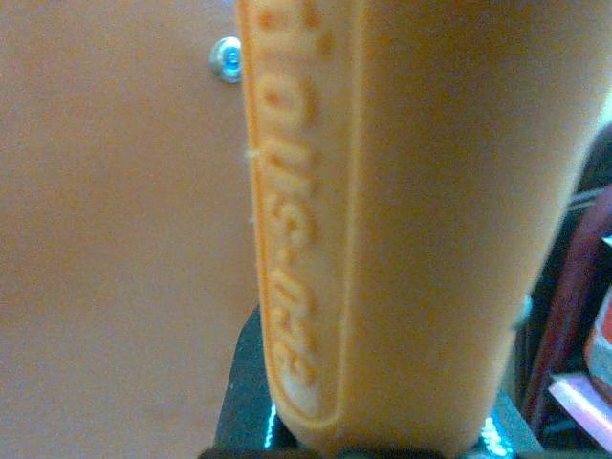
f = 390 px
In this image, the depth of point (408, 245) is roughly 5.0 cm.
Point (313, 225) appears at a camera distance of 5.5 cm.
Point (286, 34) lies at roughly 4.7 cm from the camera.
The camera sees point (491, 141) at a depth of 4.4 cm.
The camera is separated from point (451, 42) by 4.0 cm.
